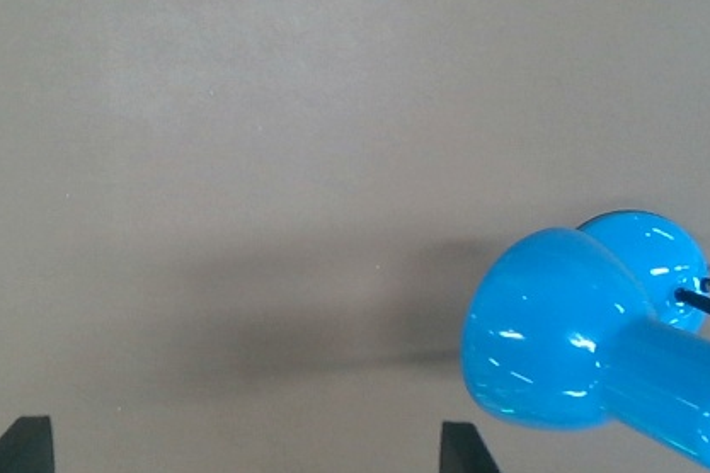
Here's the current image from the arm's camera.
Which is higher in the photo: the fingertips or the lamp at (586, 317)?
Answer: The lamp at (586, 317)
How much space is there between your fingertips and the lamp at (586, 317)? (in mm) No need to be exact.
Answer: Approx. 222 millimeters
